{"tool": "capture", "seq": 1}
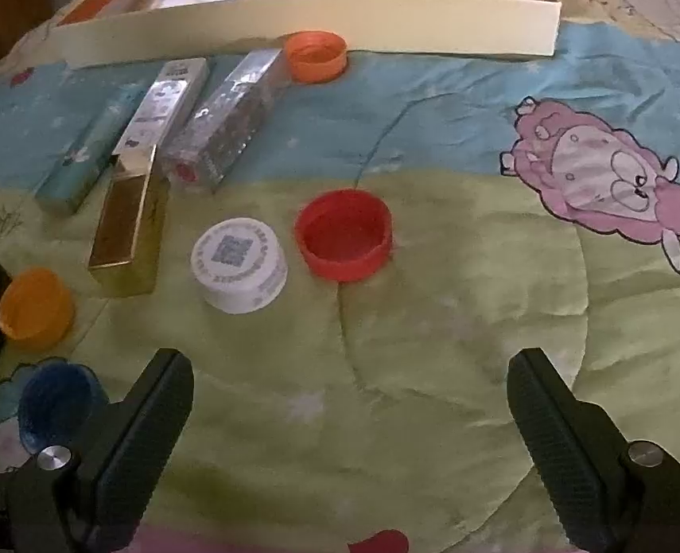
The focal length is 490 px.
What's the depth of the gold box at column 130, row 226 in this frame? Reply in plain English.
I'd estimate 15.7 cm.
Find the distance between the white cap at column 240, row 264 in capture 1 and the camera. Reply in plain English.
14.8 cm or so.
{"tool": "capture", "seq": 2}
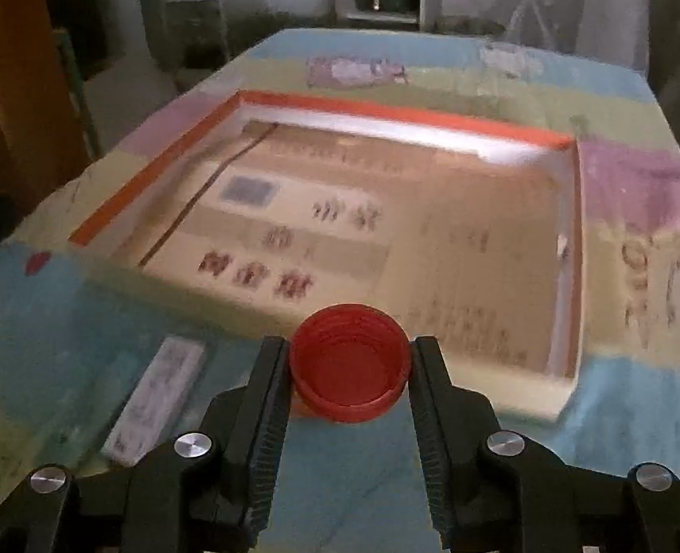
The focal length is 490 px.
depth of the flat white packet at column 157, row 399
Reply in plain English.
Roughly 22.6 cm.
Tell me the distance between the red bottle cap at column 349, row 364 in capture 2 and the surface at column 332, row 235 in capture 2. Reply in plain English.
Estimated: 20.1 cm.
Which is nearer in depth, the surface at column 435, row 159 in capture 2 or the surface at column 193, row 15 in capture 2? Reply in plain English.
The surface at column 435, row 159 in capture 2, I think.
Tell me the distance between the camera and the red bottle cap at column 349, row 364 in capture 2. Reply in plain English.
The camera is 12.0 cm from the red bottle cap at column 349, row 364 in capture 2.
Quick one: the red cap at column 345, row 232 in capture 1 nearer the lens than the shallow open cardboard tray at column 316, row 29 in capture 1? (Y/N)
Y
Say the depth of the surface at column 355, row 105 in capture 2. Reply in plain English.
39.2 cm.
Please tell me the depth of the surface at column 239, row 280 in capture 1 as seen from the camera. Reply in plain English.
It's 14.5 cm away.
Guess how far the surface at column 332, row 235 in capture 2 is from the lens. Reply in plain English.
Looks like 31.4 cm.
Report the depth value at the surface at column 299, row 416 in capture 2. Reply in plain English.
The camera is 22.7 cm from the surface at column 299, row 416 in capture 2.
